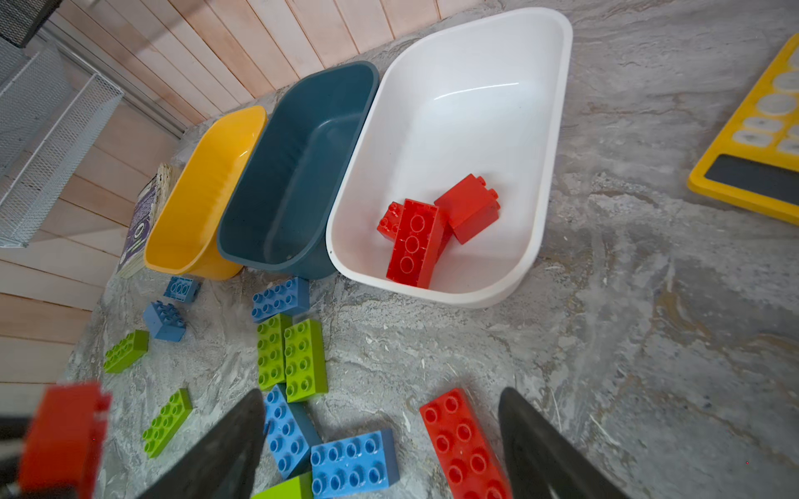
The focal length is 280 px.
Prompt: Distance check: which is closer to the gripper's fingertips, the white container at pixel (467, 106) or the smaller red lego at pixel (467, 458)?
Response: The smaller red lego.

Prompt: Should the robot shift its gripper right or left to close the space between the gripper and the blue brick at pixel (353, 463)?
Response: Left.

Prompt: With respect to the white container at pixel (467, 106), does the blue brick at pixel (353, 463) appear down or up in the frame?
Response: Down.

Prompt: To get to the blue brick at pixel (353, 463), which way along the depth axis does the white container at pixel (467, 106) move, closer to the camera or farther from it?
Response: Closer.

